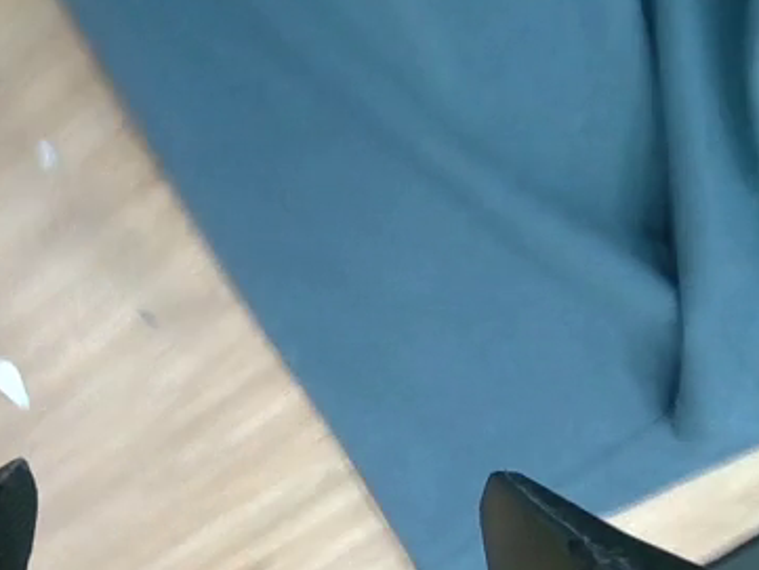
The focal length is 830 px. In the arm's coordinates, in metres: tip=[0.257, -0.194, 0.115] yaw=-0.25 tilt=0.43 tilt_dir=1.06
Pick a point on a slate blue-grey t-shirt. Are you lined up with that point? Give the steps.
Slate blue-grey t-shirt: at (564, 165)
Spot straight below the gripper: (225, 285)
Offset right in the image ≈ 0.096 m
Offset up in the image ≈ 0.035 m
Image right, in the arm's axes = (cos(yaw), sin(yaw)) = (cos(-0.25), sin(-0.25)) = (0.969, -0.247)
Image up, in the arm's axes = (-sin(yaw), cos(yaw)) = (0.247, 0.969)
Move = offset right * image right + offset up * image up = 0.096 * (0.969, -0.247) + 0.035 * (0.247, 0.969) = (0.102, 0.010) m
Target = tip + move = (0.257, -0.194) + (0.102, 0.010) = (0.359, -0.184) m
Length of the move = sqrt(0.102^2 + 0.010^2) = 0.102 m
Lined up (within 0.02 m)? 0.102 >= 0.02, so no
